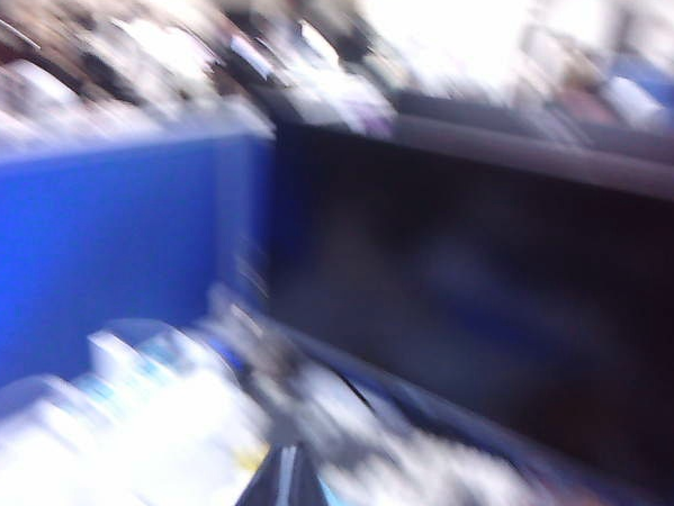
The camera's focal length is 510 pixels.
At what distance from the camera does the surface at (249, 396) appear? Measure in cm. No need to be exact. Somewhere near 88 cm.
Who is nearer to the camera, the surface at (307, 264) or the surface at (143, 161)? It's the surface at (307, 264).
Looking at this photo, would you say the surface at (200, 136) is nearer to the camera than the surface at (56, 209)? no
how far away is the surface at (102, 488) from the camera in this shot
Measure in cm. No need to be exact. The depth is 73 cm.
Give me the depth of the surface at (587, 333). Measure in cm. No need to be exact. Roughly 52 cm from the viewpoint.
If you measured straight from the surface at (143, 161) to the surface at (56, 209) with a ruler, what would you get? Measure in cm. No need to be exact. roughly 15 cm
